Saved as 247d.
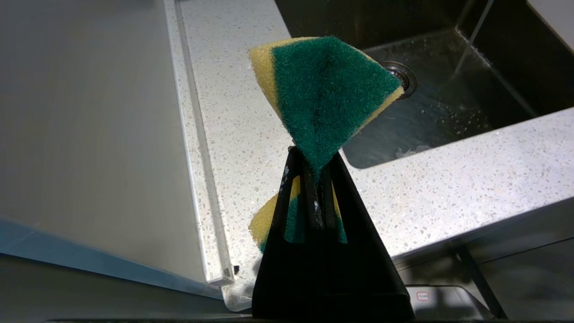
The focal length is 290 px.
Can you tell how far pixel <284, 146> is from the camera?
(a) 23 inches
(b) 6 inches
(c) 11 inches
(c)
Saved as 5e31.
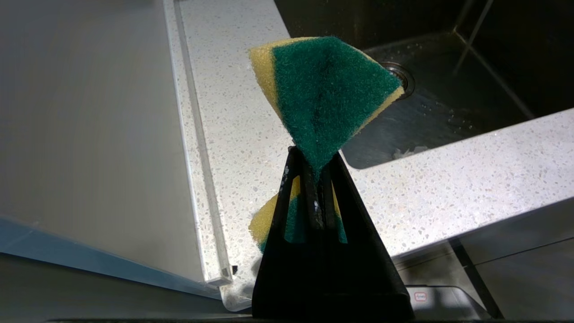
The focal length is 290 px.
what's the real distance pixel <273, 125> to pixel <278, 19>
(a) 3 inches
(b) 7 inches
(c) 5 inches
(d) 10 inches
(b)
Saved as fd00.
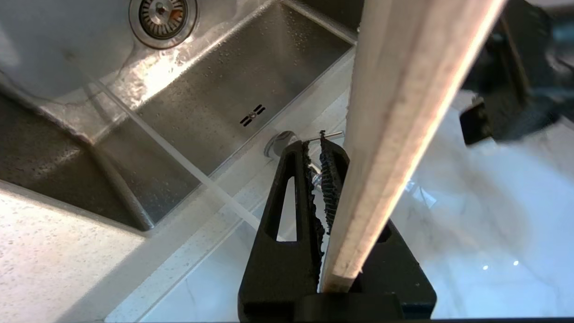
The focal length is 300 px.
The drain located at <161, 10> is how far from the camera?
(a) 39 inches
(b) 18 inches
(b)
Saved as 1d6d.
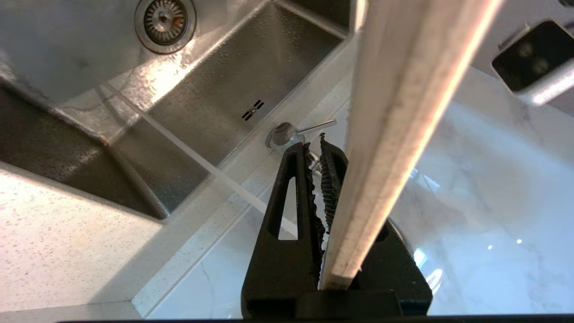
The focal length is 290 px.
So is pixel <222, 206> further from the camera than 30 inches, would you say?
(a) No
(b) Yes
(a)
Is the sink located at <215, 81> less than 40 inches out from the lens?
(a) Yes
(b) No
(a)
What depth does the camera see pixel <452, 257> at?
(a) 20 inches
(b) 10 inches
(a)
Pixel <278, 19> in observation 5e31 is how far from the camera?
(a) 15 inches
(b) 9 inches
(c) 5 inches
(a)
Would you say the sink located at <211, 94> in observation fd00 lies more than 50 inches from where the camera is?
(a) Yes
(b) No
(b)
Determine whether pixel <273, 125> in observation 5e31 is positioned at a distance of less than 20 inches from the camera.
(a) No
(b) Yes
(b)
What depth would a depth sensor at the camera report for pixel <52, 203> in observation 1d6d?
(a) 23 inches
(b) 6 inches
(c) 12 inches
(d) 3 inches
(c)
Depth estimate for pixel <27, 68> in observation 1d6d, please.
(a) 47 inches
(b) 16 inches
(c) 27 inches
(b)
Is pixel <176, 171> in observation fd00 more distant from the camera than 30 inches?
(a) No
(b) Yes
(a)
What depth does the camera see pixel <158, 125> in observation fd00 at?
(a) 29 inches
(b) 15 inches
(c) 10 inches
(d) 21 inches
(d)
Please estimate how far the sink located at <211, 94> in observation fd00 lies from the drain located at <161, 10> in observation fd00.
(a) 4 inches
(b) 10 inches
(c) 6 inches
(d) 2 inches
(c)
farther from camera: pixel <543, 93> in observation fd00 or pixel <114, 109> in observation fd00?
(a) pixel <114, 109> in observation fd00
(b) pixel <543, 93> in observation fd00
(a)
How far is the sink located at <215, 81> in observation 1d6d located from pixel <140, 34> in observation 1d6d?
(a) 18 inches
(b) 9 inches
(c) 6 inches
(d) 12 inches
(c)
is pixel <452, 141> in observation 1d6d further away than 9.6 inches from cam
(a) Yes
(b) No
(a)
